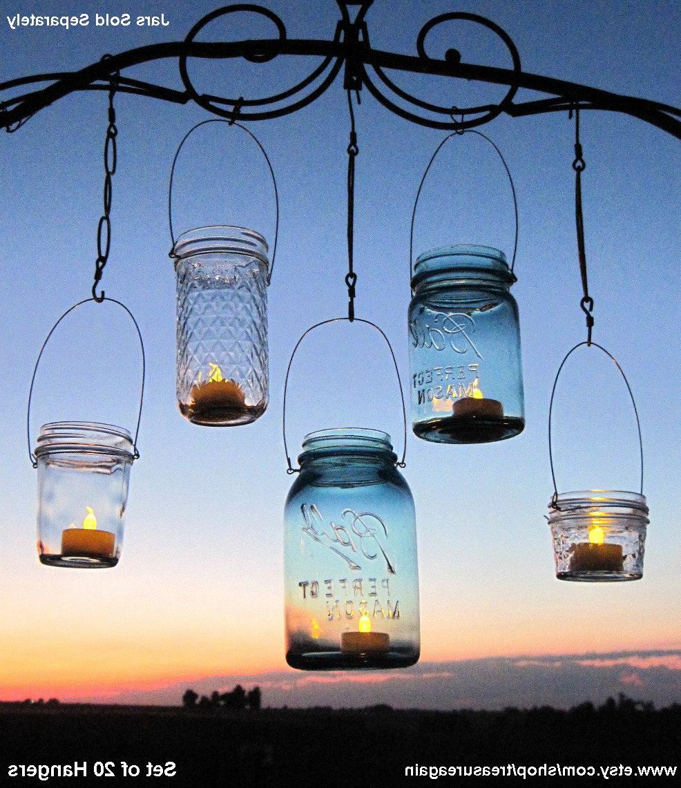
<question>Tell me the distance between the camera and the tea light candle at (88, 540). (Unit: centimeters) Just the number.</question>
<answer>105.8</answer>
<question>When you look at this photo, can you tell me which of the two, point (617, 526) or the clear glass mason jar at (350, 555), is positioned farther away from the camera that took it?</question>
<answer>point (617, 526)</answer>
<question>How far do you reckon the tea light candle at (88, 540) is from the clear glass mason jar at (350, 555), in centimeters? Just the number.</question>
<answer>19.1</answer>
